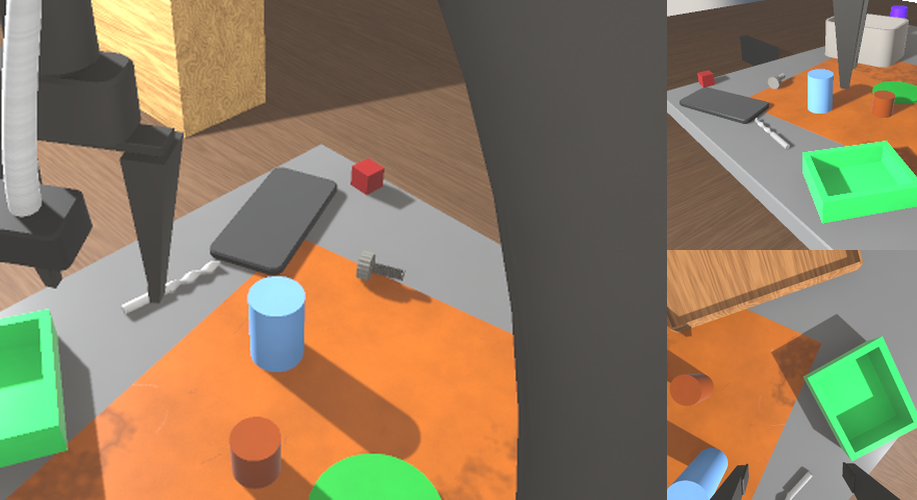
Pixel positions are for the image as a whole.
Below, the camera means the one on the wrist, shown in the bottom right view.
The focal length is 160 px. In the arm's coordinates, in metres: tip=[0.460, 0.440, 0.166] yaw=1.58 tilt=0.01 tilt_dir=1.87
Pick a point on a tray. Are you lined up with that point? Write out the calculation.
Tray: at (863, 398)
Going straight down, the gripper lands at: (786, 420)
Gap right in the image ≈ 0.096 m
Gap up in the image ≈ 0.026 m
Image right, in the arm's axes = (cos(yaw), sin(yaw)) = (cos(1.58), sin(1.58)) = (-0.009, 1.000)
Image up, in the arm's axes = (-sin(yaw), cos(yaw)) = (-1.000, -0.009)
Move = gap right × image right + gap up × image up = 0.096 × (-0.009, 1.000) + 0.026 × (-1.000, -0.009) = (-0.027, 0.096) m
Goal = tip + move = (0.460, 0.440) + (-0.027, 0.096) = (0.433, 0.536) m
Length of the move = √((-0.027)² + 0.096²) = 0.100 m
Lined up (within 0.02 m)? 0.100 ≥ 0.02, so no
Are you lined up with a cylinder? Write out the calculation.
Cylinder: at (696, 484)
Going straight down, the gripper lands at: (786, 420)
Gap right in the image ≈ -0.085 m
Gap up in the image ≈ -0.039 m
Image right, in the arm's axes = (cos(yaw), sin(yaw)) = (cos(1.58), sin(1.58)) = (-0.009, 1.000)
Image up, in the arm's axes = (-sin(yaw), cos(yaw)) = (-1.000, -0.009)
Move = gap right × image right + gap up × image up = -0.085 × (-0.009, 1.000) + (-0.039) × (-1.000, -0.009) = (0.040, -0.085) m
Goal = tip + move = (0.460, 0.440) + (0.040, -0.085) = (0.500, 0.355) m
Length of the move = √(0.040² + (-0.085)²) = 0.094 m
Lined up (within 0.02 m)? 0.094 ≥ 0.02, so no
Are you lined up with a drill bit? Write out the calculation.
Drill bit: at (790, 495)
Going straight down, the gripper lands at: (786, 420)
Gap right in the image ≈ 0.005 m
Gap up in the image ≈ -0.099 m
Image right, in the arm's axes = (cos(yaw), sin(yaw)) = (cos(1.58), sin(1.58)) = (-0.009, 1.000)
Image up, in the arm's axes = (-sin(yaw), cos(yaw)) = (-1.000, -0.009)
Move = gap right × image right + gap up × image up = 0.005 × (-0.009, 1.000) + (-0.099) × (-1.000, -0.009) = (0.099, 0.006) m
Goal = tip + move = (0.460, 0.440) + (0.099, 0.006) = (0.559, 0.446) m
Length of the move = √(0.099² + 0.006²) = 0.099 m
Lined up (within 0.02 m)? 0.099 ≥ 0.02, so no
